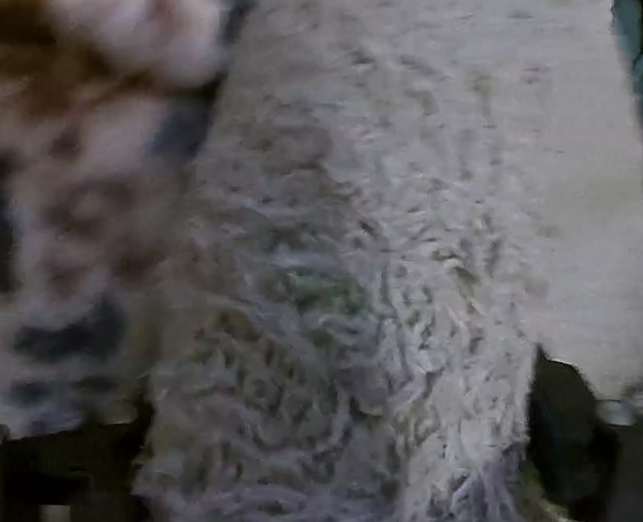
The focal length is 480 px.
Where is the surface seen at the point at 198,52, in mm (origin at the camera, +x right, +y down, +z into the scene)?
(-37, -60, 127)

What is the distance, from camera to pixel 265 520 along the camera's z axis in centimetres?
6.6

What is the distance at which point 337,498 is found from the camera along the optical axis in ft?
0.221

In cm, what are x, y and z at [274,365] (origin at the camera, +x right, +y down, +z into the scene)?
(-0.7, 1.7, 7.4)

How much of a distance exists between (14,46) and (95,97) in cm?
2.6

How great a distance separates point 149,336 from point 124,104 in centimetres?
6.1

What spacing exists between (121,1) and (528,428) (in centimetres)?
14.3

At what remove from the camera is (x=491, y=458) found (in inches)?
2.99

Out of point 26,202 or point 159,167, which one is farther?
point 159,167

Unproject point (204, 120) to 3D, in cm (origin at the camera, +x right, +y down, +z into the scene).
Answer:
(-3.4, -3.9, 13.0)

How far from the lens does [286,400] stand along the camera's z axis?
0.072m

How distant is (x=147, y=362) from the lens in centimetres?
11.8

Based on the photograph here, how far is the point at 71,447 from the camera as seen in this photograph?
0.250 feet

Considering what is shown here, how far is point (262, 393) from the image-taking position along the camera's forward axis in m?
0.073

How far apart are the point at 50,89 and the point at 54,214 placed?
31 mm

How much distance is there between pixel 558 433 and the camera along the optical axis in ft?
0.250

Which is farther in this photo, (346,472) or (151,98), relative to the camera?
(151,98)

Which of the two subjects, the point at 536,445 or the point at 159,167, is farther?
the point at 159,167

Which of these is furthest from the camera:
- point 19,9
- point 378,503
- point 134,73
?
point 134,73

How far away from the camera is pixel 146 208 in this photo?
119 mm

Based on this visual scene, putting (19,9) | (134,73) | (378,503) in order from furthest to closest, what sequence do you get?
(134,73)
(19,9)
(378,503)
